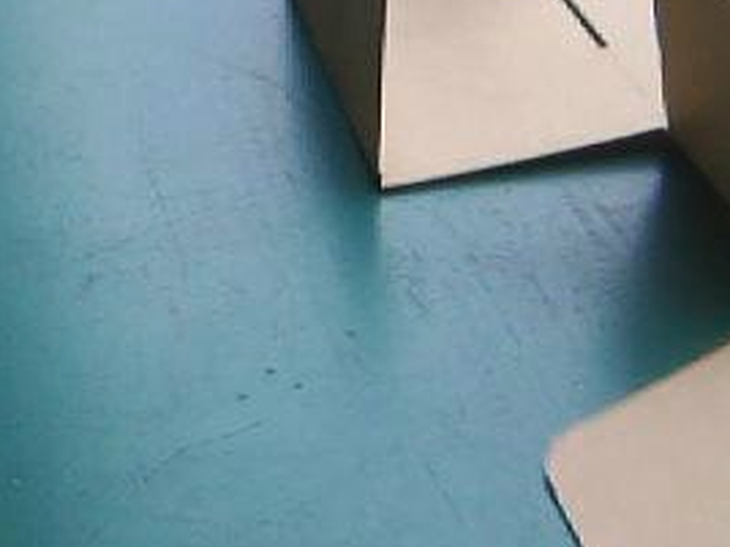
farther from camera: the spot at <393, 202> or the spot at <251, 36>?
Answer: Of the spot at <393, 202> and the spot at <251, 36>, the one farther from the camera is the spot at <251, 36>.
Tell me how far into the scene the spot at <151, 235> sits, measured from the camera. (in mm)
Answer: The spot at <151, 235> has a depth from the camera of 469 millimetres.
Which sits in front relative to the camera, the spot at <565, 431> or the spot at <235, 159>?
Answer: Between the spot at <565, 431> and the spot at <235, 159>, the lens is nearest to the spot at <565, 431>.
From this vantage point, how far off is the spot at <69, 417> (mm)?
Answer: The distance between the lens and the spot at <69, 417> is 395 millimetres.
